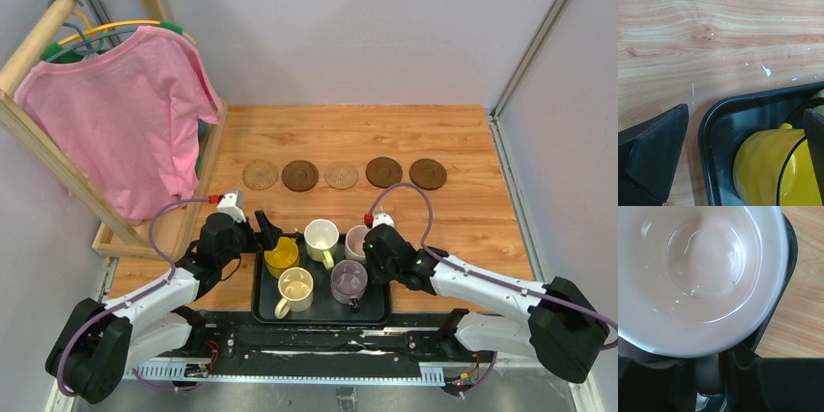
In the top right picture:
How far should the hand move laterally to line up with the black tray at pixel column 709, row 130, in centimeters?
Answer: Approximately 3.6 cm left.
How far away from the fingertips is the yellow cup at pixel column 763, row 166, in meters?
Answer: The fingertips are 0.044 m from the yellow cup at pixel column 763, row 166.
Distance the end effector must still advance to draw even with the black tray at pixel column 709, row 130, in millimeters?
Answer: Something like 10 mm.
